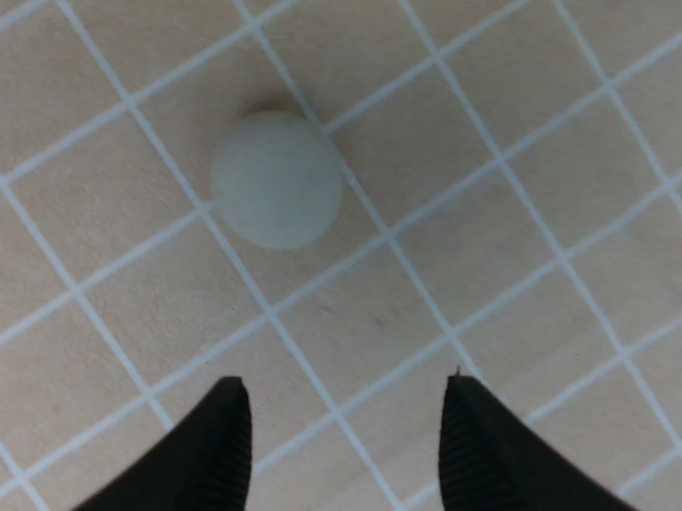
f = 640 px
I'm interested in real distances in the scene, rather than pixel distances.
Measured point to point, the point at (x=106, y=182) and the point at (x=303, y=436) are 11 cm apart.
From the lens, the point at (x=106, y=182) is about 21 cm away.
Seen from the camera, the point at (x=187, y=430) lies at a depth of 9 cm.
